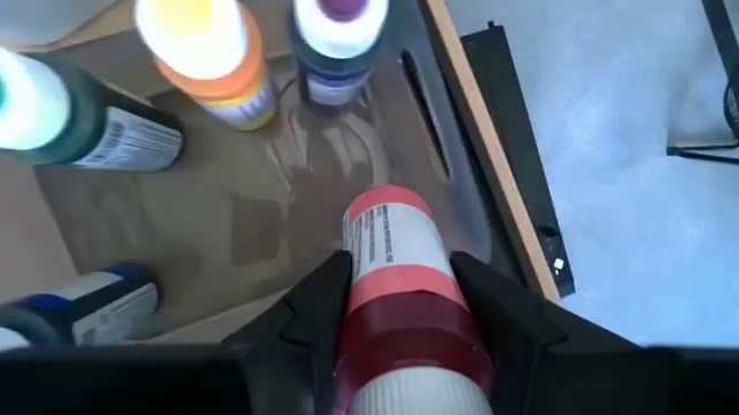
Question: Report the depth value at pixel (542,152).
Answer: 108.9 centimetres

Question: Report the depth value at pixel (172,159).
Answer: 19.2 centimetres

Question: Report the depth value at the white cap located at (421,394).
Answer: 5.9 centimetres

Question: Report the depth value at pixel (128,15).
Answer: 19.3 centimetres

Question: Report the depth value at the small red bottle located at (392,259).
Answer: 8.7 centimetres

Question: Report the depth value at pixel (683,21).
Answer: 112.7 centimetres

